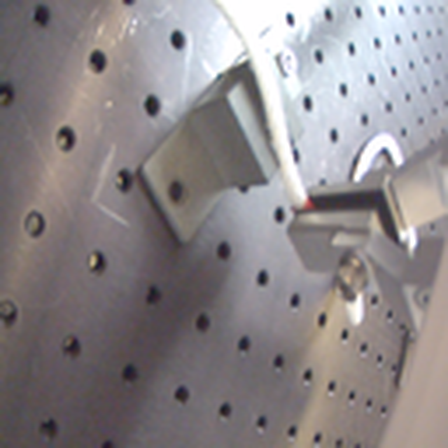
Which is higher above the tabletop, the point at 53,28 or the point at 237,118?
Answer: It's the point at 237,118.
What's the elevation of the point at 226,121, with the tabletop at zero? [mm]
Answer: Its height is 23 millimeters.
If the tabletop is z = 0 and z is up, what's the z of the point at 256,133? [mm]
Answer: It's 29 millimeters up.
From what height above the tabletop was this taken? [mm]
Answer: It's 130 millimeters up.
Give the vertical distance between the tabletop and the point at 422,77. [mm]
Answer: It's 0 millimeters up.
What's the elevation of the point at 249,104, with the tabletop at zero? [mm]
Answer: It's 29 millimeters up.
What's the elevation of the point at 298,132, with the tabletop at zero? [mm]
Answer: It's 29 millimeters up.
